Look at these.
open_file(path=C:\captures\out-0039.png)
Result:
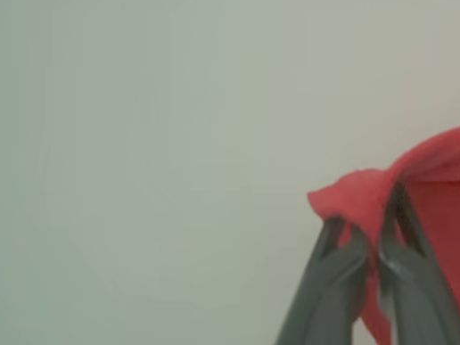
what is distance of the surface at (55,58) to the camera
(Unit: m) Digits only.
0.294
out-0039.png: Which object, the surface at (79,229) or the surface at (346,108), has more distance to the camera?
surface at (346,108)
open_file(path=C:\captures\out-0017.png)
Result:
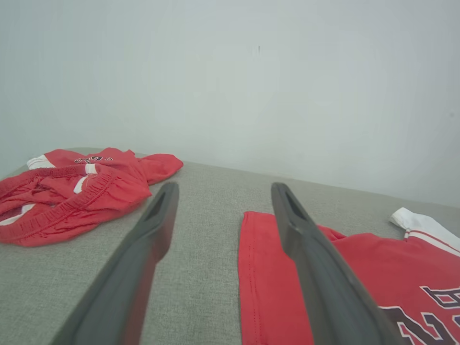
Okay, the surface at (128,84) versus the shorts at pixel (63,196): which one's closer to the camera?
shorts at pixel (63,196)
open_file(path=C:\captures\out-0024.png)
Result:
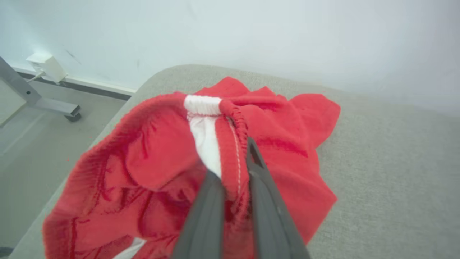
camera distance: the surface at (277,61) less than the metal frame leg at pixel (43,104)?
Yes
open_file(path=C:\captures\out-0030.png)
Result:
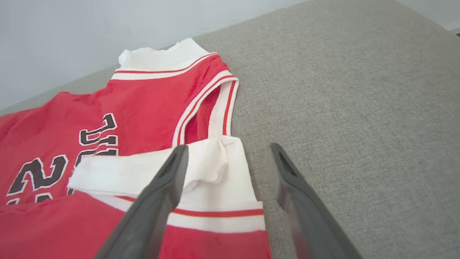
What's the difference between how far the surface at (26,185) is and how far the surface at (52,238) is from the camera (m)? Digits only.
0.049
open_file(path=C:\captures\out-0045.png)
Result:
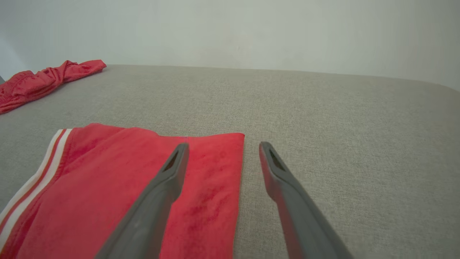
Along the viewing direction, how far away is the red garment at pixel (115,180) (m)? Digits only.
0.169
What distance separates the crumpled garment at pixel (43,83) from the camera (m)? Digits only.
0.342
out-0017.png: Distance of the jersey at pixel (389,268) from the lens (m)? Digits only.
0.293
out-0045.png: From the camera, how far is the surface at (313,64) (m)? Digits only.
0.537
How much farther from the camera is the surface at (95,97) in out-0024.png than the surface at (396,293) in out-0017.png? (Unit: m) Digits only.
0.457
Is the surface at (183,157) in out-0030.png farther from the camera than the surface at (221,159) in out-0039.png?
No
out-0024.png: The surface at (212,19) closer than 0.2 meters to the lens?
No
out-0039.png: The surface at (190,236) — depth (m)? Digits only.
0.274
